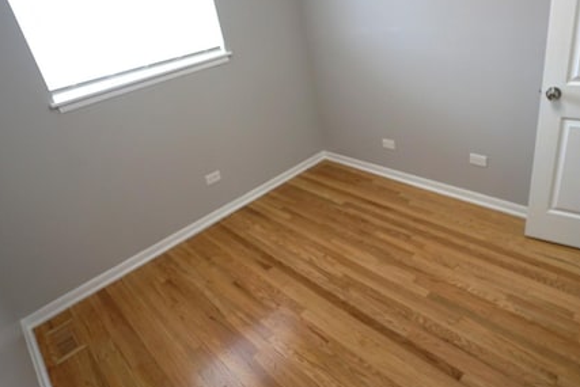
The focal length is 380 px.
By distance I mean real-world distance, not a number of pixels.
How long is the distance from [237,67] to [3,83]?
139 cm

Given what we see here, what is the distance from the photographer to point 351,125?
333 cm

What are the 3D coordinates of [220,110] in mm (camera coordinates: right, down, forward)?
(-508, -644, 2934)

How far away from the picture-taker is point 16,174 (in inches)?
89.6

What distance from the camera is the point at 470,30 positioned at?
6.99 ft

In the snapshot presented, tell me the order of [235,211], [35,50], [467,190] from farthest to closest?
1. [235,211]
2. [467,190]
3. [35,50]

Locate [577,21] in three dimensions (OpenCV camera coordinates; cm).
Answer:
(139, -83, 158)

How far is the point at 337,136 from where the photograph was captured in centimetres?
354

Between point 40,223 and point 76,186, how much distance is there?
270 mm

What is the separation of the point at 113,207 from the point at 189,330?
99 cm

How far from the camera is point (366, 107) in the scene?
3.09m

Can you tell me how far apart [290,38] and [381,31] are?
0.85m

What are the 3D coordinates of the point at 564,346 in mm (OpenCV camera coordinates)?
(1263, 704, 1623)

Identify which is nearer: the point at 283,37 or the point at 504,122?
the point at 504,122

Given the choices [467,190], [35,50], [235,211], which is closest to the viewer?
[35,50]

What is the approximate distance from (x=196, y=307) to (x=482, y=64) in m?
2.30

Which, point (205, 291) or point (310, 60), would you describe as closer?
point (205, 291)

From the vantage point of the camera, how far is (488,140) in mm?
2375

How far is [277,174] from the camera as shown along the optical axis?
346 cm

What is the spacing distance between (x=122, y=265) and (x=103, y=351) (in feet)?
2.16

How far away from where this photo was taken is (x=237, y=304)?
2318 millimetres

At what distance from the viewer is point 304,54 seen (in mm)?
3296

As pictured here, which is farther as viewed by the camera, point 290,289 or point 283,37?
point 283,37
